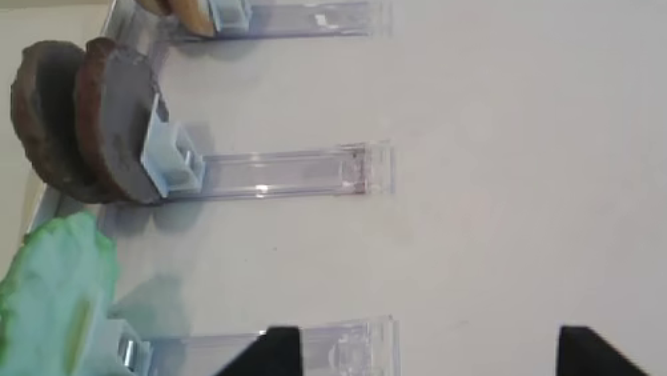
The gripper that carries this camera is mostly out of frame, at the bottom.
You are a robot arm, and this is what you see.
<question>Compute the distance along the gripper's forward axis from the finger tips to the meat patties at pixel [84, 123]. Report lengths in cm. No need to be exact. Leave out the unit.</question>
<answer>22</answer>
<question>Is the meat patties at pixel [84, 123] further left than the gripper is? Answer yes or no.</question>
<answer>Yes</answer>
